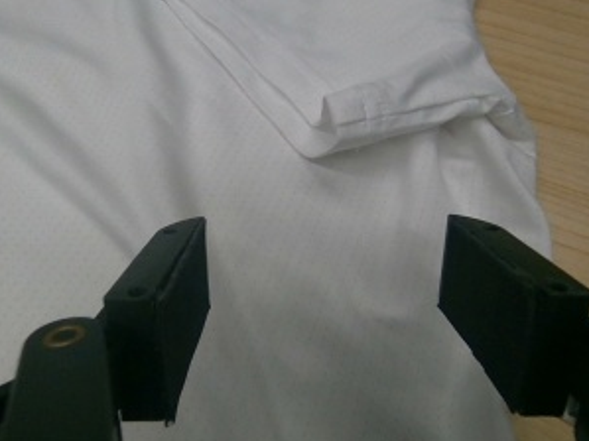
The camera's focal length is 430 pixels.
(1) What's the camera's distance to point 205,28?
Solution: 17.3 cm.
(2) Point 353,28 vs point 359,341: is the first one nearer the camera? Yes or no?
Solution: No.
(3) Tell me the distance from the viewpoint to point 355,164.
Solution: 14.8 cm.
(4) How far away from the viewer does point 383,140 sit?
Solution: 15.3 cm.
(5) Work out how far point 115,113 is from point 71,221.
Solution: 4.4 cm.
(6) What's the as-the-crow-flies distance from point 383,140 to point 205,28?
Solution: 8.6 cm.
